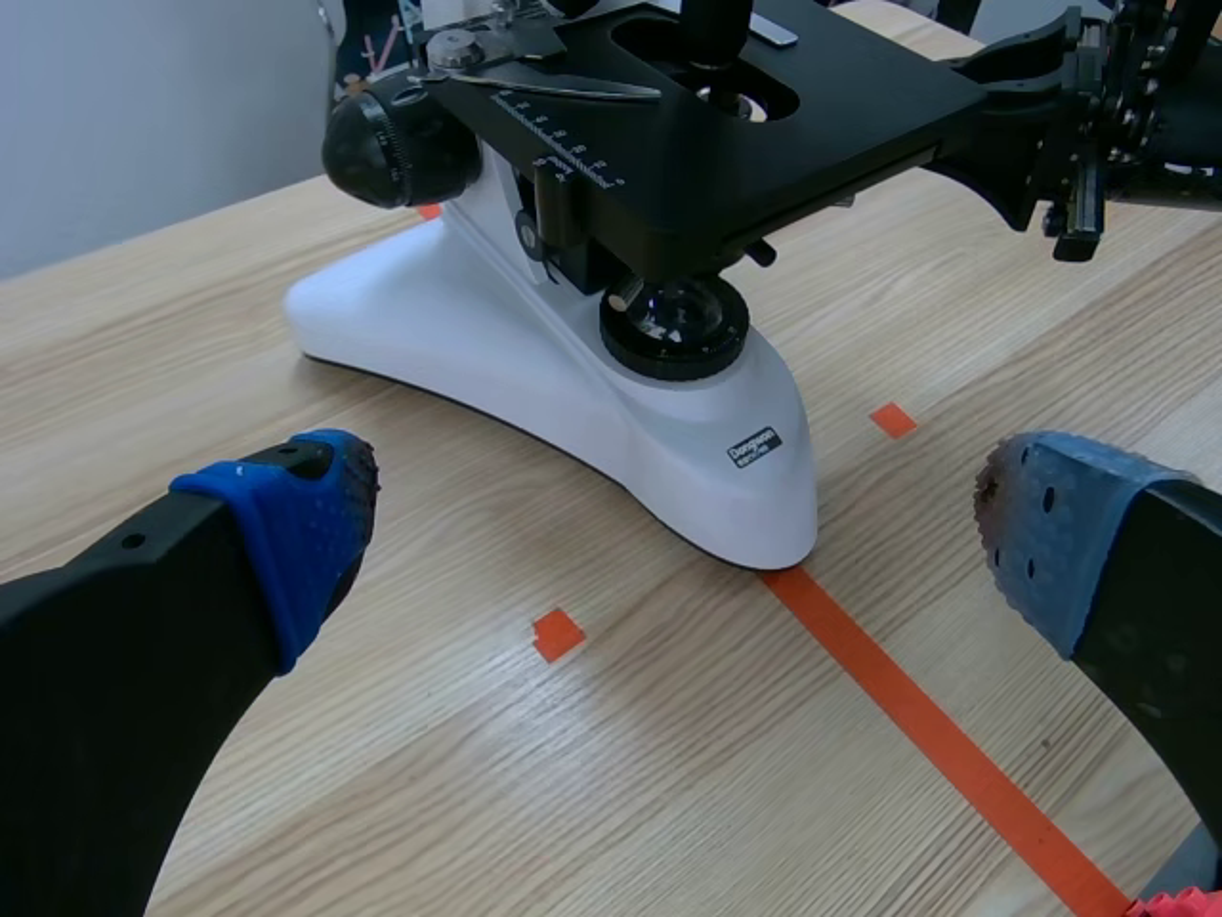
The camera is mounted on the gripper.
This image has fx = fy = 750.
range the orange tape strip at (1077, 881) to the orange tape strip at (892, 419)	223 millimeters
